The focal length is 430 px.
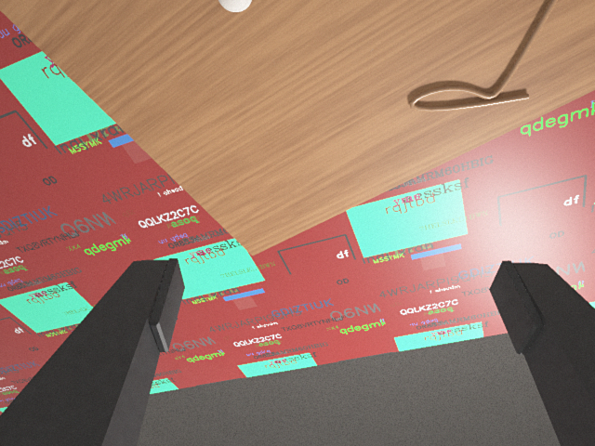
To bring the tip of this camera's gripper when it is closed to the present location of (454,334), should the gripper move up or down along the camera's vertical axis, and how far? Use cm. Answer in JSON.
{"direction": "down", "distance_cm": 15.6}

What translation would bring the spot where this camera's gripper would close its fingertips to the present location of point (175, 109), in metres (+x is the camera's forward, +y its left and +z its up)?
(0.320, 0.130, 0.124)

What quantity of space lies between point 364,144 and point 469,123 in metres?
0.10

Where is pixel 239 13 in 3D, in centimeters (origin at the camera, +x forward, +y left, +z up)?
(36.3, 4.9, 17.7)

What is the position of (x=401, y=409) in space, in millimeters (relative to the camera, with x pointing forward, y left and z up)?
(2612, -632, -1136)

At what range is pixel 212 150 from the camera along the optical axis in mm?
450

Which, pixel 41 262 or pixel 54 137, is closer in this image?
pixel 54 137

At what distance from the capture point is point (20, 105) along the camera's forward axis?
427 mm

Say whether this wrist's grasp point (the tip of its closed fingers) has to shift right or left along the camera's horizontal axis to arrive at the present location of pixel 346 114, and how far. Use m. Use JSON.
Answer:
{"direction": "right", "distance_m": 0.038}

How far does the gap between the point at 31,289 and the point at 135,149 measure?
313mm

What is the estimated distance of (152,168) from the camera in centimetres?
47.1

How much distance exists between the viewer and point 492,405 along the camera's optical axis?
2546 mm

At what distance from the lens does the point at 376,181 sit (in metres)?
0.47

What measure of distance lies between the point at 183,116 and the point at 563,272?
1.658ft

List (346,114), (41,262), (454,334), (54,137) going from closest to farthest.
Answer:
(346,114)
(54,137)
(41,262)
(454,334)

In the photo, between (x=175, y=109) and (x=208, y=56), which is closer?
(x=208, y=56)

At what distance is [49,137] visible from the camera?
1.474 feet

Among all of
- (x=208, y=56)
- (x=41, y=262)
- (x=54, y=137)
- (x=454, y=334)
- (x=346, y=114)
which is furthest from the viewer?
(x=454, y=334)

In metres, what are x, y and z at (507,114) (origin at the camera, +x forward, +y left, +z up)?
(0.414, -0.202, 0.105)

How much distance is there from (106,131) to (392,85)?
0.29 meters

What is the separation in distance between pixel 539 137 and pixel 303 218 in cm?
26.1

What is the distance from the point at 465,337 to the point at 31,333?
0.68m

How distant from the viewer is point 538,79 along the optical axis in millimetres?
391

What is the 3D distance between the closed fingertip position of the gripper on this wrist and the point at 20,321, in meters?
0.73

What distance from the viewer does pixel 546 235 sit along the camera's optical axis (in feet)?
1.69

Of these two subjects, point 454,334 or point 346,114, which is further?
point 454,334

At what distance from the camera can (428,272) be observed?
0.56 metres
